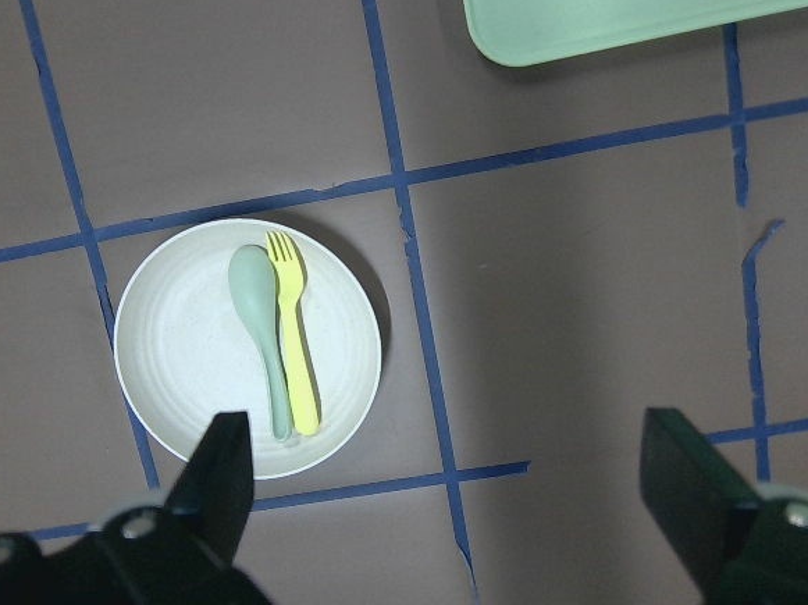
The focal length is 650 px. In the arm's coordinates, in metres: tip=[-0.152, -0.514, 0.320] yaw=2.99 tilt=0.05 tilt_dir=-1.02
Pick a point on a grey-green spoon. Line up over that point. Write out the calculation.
Grey-green spoon: pixel (252, 274)
Where the gripper would land: (437, 247)
Offset right in the image ≈ -0.133 m
Offset up in the image ≈ -0.016 m
Image right, in the arm's axes = (cos(yaw), sin(yaw)) = (cos(2.99), sin(2.99)) = (-0.989, 0.151)
Image up, in the arm's axes = (-sin(yaw), cos(yaw)) = (-0.151, -0.989)
Move = offset right × image right + offset up × image up = -0.133 × (-0.989, 0.151) + (-0.016) × (-0.151, -0.989) = (0.134, -0.004) m
New position = tip + move = (-0.152, -0.514) + (0.134, -0.004) = (-0.018, -0.518) m
Distance to move = √(0.134² + (-0.004)²) = 0.134 m
Lined up already (within 0.02 m)? 0.134 ≥ 0.02, so no
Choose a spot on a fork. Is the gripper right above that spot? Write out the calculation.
Fork: pixel (280, 246)
Where the gripper would land: (437, 247)
Offset right in the image ≈ -0.113 m
Offset up in the image ≈ 0.003 m
Image right, in the arm's axes = (cos(yaw), sin(yaw)) = (cos(2.99), sin(2.99)) = (-0.989, 0.151)
Image up, in the arm's axes = (-sin(yaw), cos(yaw)) = (-0.151, -0.989)
Move = offset right × image right + offset up × image up = -0.113 × (-0.989, 0.151) + 0.003 × (-0.151, -0.989) = (0.111, -0.020) m
New position = tip + move = (-0.152, -0.514) + (0.111, -0.020) = (-0.041, -0.534) m
Distance to move = √(0.111² + (-0.020)²) = 0.113 m
Lined up (within 0.02 m)? 0.113 ≥ 0.02, so no
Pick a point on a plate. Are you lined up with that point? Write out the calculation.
Plate: pixel (187, 358)
Where the gripper would land: (437, 247)
Offset right in the image ≈ -0.193 m
Offset up in the image ≈ -0.085 m
Image right, in the arm's axes = (cos(yaw), sin(yaw)) = (cos(2.99), sin(2.99)) = (-0.989, 0.151)
Image up, in the arm's axes = (-sin(yaw), cos(yaw)) = (-0.151, -0.989)
Move = offset right × image right + offset up × image up = -0.193 × (-0.989, 0.151) + (-0.085) × (-0.151, -0.989) = (0.204, 0.055) m
New position = tip + move = (-0.152, -0.514) + (0.204, 0.055) = (0.052, -0.459) m
Distance to move = √(0.204² + 0.055²) = 0.211 m
Lined up (within 0.02 m)? 0.211 ≥ 0.02, so no
